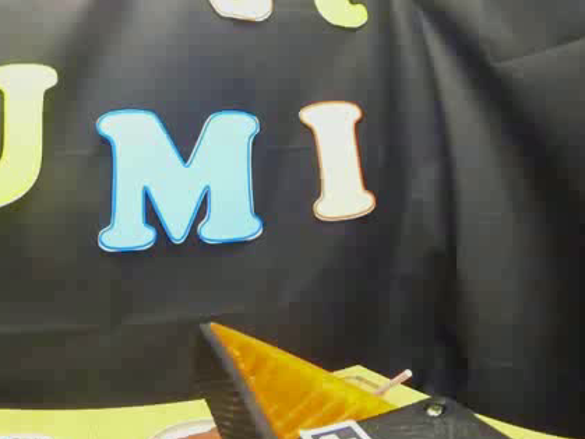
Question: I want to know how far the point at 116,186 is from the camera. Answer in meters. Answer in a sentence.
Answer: From the viewpoint of this photo, the point at 116,186 is 0.735 meters away.

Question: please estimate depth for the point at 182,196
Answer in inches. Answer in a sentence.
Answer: Measured from the camera, the point at 182,196 is 31.5 inches away.

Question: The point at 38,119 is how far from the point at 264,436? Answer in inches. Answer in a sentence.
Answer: The 3D distance between the point at 264,436 and the point at 38,119 comes to 29.4 inches.

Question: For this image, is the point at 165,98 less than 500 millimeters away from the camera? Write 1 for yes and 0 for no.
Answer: 0

